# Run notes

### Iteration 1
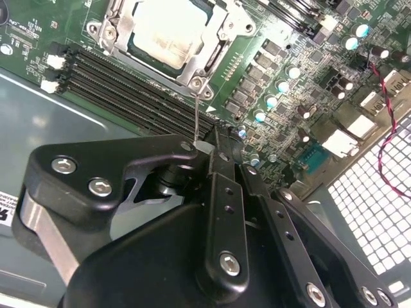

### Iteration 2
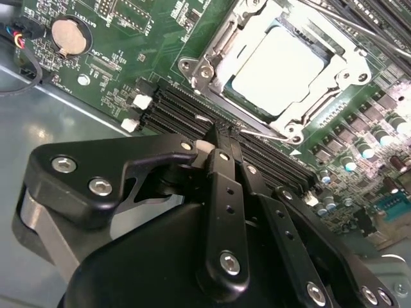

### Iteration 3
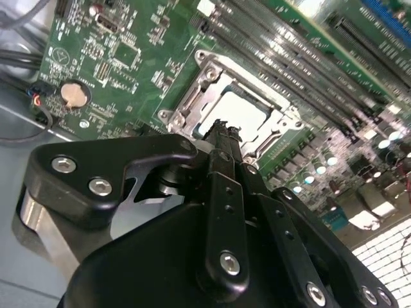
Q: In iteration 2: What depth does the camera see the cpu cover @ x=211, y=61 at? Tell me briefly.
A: It's 5.9 in away.
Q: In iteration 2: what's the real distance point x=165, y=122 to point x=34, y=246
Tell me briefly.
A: I get 4.6 in.
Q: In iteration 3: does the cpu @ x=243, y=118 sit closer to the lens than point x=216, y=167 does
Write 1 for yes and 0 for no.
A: 0
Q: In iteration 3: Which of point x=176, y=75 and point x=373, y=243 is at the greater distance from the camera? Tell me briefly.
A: Point x=373, y=243, I'd say.
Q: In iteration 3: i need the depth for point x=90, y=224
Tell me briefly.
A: I'd estimate 2.7 in.
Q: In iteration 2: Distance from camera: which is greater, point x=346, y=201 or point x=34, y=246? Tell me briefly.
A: Point x=346, y=201 sits farther back.
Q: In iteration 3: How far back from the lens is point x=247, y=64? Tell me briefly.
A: 7.1 in.
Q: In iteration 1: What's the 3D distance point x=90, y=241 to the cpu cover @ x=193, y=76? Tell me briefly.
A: 5.9 in or so.
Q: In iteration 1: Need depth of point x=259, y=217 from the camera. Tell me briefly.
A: Around 3.7 in.
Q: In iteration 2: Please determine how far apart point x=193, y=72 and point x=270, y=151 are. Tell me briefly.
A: They're about 3.2 in apart.
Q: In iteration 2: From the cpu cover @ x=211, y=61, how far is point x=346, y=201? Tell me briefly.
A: About 6.5 in, straight-line.
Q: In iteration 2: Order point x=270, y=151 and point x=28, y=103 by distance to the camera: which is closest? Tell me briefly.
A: Point x=28, y=103 is closer.
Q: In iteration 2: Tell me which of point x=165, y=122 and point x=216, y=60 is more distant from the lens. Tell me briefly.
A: Point x=165, y=122 lies farther out.
